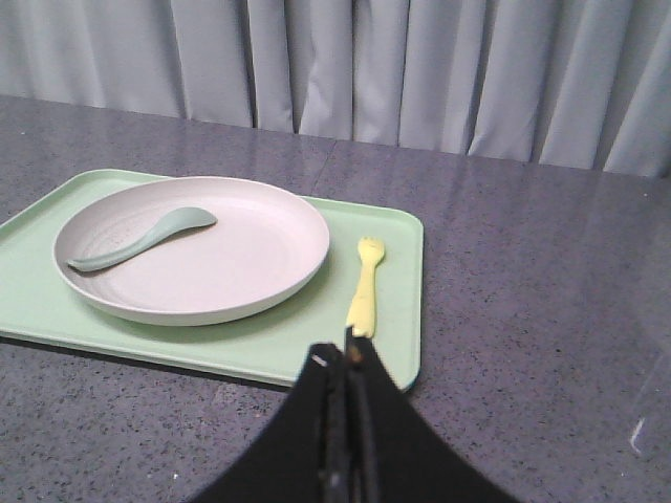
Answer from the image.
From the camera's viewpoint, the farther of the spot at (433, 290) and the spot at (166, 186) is the spot at (166, 186).
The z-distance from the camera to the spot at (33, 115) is 76.5 centimeters.
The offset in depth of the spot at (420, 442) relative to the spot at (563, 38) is -61.3 centimeters.
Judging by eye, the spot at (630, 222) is 60.2 centimeters from the camera.
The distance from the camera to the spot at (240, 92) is 77.9 centimeters.
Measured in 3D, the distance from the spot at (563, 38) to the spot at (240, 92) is 45.5 centimeters.
